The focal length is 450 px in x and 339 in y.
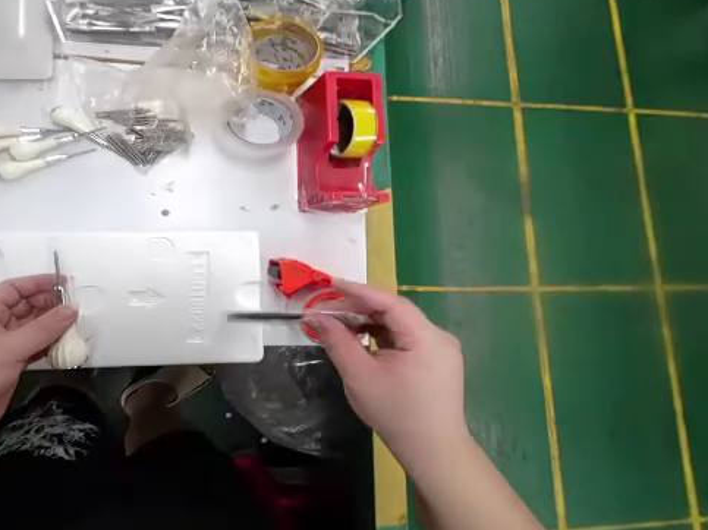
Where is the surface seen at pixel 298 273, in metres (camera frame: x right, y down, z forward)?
(-0.061, 0.013, 0.518)

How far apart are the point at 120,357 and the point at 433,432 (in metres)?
0.27

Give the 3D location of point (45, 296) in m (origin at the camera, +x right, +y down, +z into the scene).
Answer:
(-0.237, 0.038, 0.319)

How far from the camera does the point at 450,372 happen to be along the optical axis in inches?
12.97

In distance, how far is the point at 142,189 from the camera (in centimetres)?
49.9

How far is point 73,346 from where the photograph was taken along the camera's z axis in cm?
31.7

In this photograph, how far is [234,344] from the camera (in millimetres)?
442

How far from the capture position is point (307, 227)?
0.58m

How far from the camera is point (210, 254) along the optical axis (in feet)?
1.41

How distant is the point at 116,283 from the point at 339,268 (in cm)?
28.3

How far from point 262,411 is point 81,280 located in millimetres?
730

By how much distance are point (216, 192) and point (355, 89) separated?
0.769 feet

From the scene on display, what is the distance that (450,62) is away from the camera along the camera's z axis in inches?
27.63

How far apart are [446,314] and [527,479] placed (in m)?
0.29

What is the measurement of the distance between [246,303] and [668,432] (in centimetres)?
71.9

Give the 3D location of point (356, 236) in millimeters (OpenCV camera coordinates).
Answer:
(3, -49, 615)

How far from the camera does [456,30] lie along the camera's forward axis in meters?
0.69

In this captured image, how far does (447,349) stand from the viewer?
32.9cm
